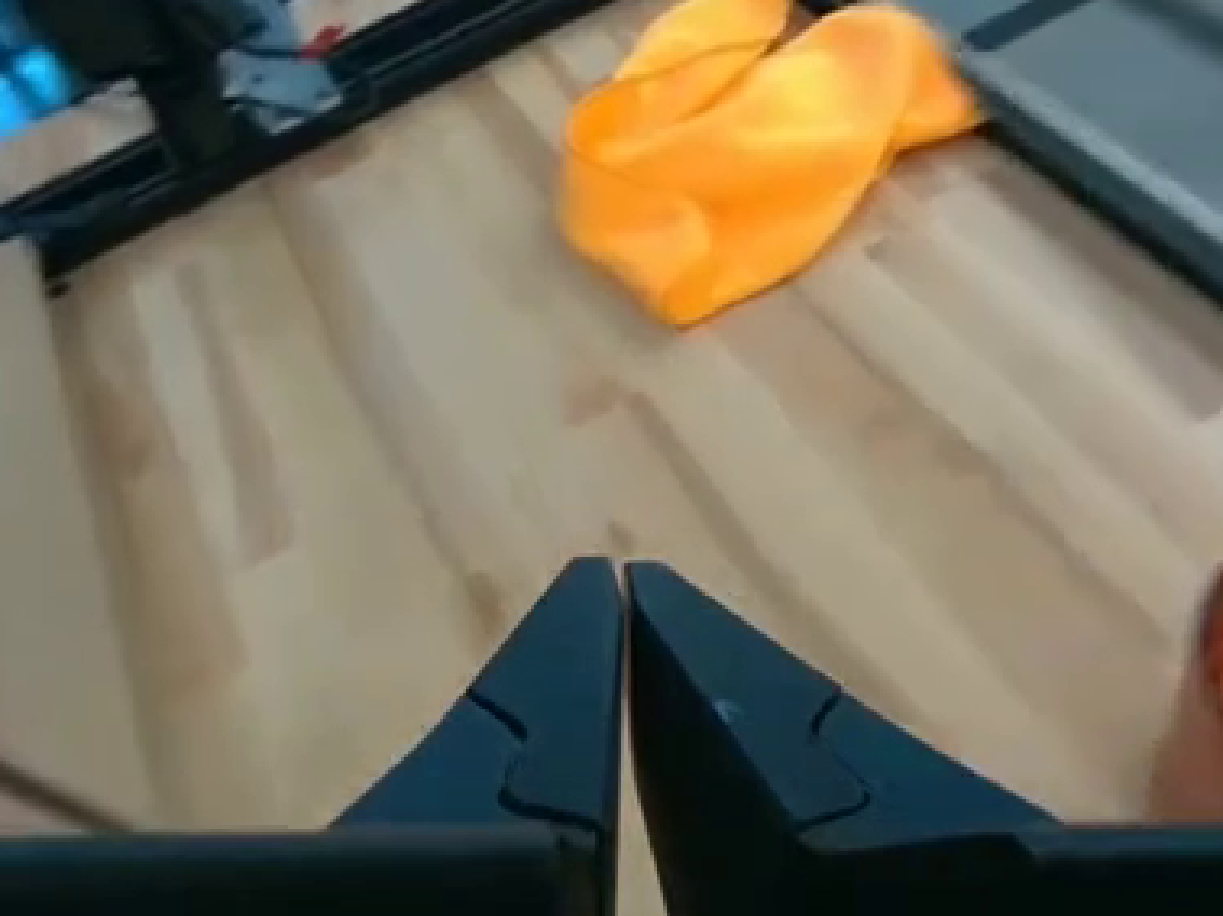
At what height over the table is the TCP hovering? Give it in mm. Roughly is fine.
308 mm.
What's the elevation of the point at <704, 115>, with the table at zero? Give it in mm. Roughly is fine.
42 mm.
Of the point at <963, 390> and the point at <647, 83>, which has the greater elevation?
The point at <647, 83>.
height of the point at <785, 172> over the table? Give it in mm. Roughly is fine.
25 mm.
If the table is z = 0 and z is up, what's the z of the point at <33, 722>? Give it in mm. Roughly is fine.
50 mm.
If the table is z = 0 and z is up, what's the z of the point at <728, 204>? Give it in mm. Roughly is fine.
20 mm.
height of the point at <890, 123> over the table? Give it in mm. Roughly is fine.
22 mm.
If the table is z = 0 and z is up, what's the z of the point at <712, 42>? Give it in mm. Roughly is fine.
39 mm.
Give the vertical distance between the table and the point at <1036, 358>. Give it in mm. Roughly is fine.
0 mm.
